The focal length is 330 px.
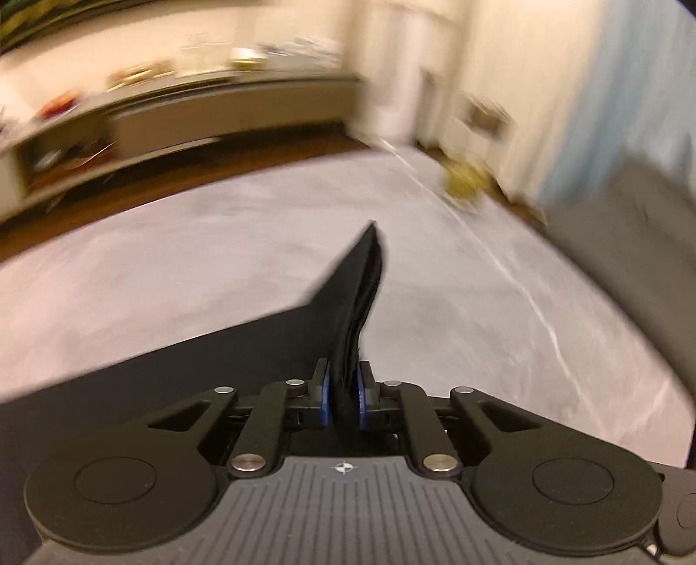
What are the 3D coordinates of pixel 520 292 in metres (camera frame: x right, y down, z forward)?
(0.215, 0.000, 0.356)

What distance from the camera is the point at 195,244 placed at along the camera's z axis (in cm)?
34.7

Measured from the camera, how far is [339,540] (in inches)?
1.71

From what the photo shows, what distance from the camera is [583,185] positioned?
120.0cm

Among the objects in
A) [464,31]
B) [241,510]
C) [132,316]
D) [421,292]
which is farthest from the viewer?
[464,31]

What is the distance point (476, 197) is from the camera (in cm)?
47.0

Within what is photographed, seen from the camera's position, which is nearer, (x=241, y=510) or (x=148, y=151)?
(x=241, y=510)

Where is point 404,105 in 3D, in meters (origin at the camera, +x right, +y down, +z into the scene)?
(0.342, -1.049, 1.592)

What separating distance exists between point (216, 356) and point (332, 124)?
1.833 metres

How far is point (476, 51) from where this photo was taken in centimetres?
128.4

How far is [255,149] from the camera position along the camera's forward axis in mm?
1530

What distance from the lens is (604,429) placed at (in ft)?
0.754

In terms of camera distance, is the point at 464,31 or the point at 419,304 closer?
the point at 419,304

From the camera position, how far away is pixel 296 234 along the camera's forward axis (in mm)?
381

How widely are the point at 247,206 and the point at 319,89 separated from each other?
128.6 centimetres

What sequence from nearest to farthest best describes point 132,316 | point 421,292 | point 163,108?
point 132,316 → point 421,292 → point 163,108

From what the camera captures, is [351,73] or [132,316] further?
[351,73]

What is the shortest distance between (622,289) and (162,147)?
1.665m

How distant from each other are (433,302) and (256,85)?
1362mm

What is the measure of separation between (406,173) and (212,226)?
33.8cm

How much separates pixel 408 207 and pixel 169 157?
4.850 feet

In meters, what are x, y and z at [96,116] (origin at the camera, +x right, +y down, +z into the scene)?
(-1.151, -0.820, 1.016)

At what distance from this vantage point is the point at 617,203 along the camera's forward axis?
0.804 meters
